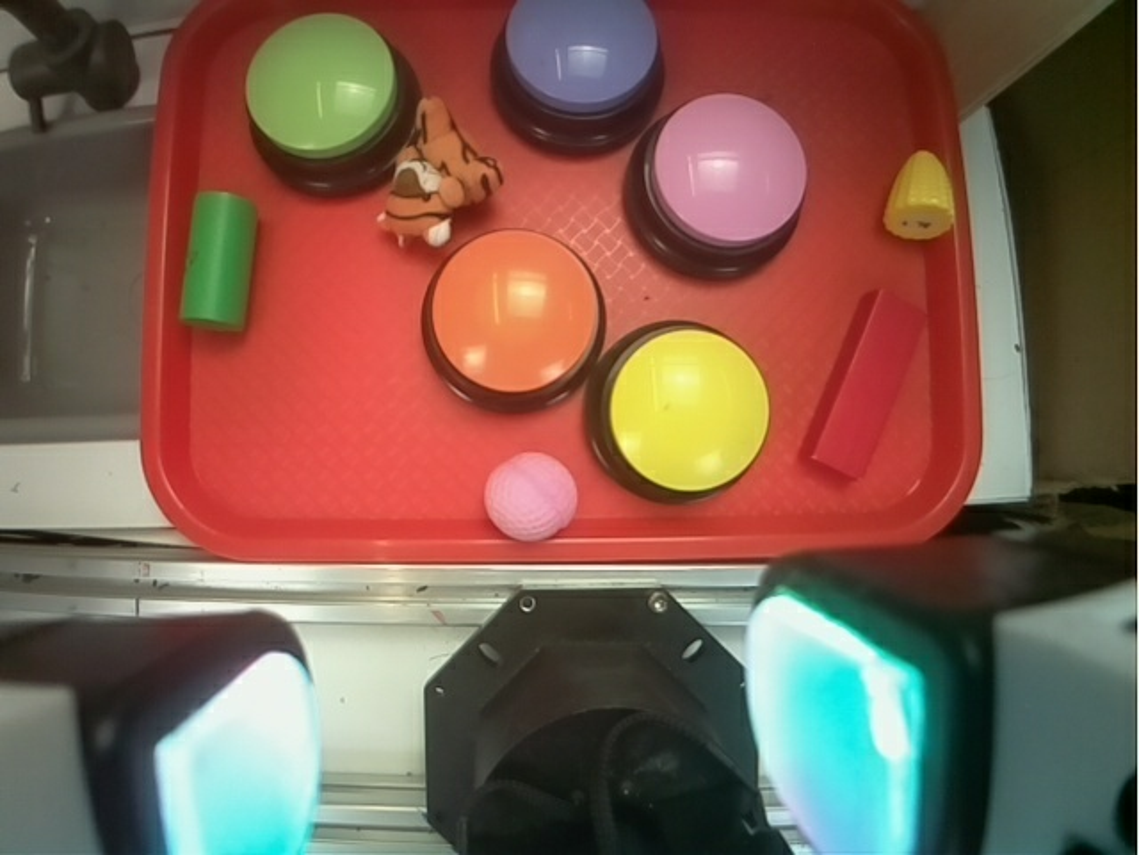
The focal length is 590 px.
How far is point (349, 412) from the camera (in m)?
0.288
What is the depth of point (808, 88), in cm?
29.7
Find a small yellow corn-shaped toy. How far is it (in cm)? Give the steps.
Position in the image: (920, 195)
Edges: (888, 195), (953, 195)
Size in the image = 953 - 888 = 65 px
Actual size ≈ 3.0 cm
Distance = focal length · actual size / size in the image = 590 · 3.0 / 65 = 27.2 cm
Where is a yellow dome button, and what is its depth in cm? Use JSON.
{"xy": [689, 407], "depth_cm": 25.1}
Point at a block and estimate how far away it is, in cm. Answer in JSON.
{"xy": [867, 382], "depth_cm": 28.3}
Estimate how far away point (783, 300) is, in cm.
29.5
